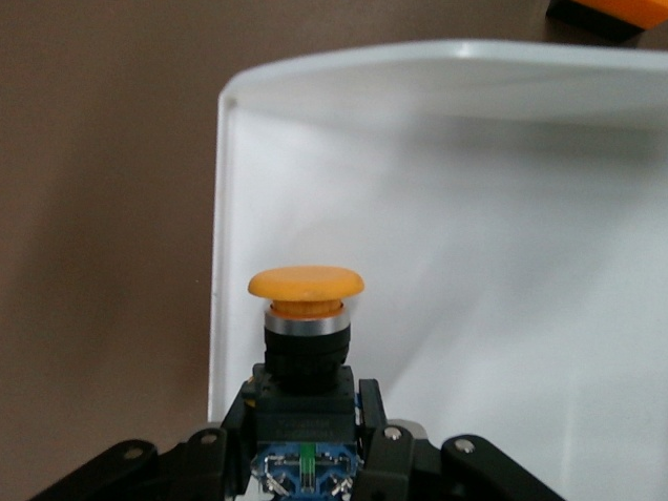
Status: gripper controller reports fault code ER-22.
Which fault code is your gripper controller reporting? Fault code ER-22
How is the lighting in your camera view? The light is fairly dim and uneven, with soft shadows across the scene.
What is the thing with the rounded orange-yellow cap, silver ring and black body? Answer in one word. Button
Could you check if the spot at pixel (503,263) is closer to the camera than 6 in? no
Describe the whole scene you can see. My black gripper fingers are at the bottom of the view, around a push button with an orange-yellow cap and a blue, see-through lower section. Behind it is a white container with raised edges on a brown surface. Part of an orange and black object shows in the top right corner.
